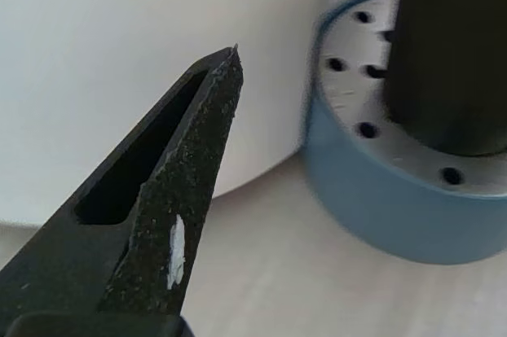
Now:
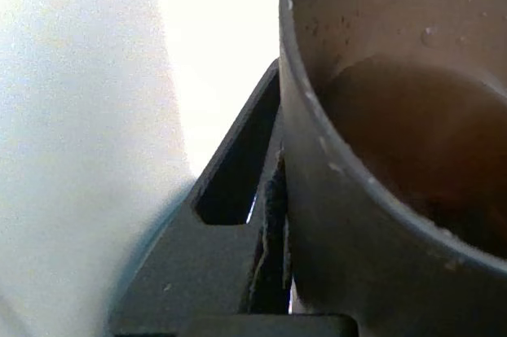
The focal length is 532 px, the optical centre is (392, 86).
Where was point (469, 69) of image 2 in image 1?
out of view
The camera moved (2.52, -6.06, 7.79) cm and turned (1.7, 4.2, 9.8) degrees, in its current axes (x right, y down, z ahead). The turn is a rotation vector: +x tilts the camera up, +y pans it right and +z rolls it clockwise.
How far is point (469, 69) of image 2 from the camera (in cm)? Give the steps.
Same point in image 1: out of view, so can't triangulate
Depth by eye ≈ 12.5 cm
